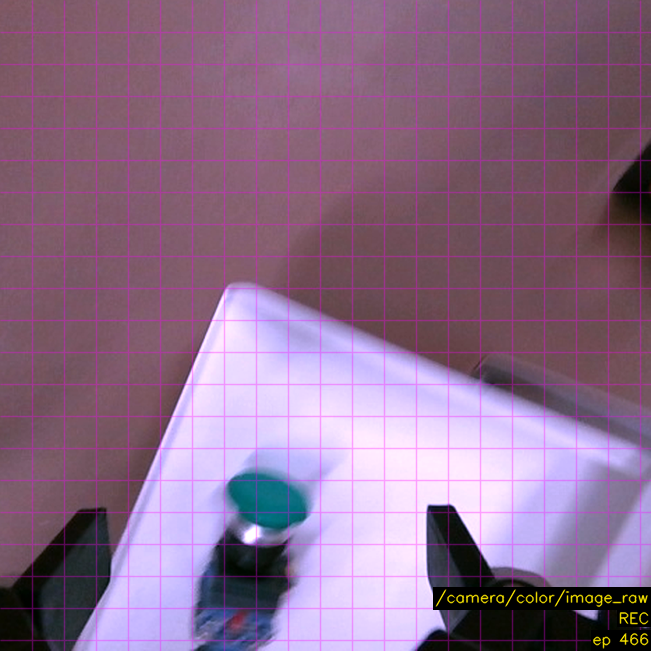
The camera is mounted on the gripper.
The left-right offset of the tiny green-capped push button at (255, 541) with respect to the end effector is 1.4 cm to the left.
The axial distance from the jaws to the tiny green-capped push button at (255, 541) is 12.6 cm.
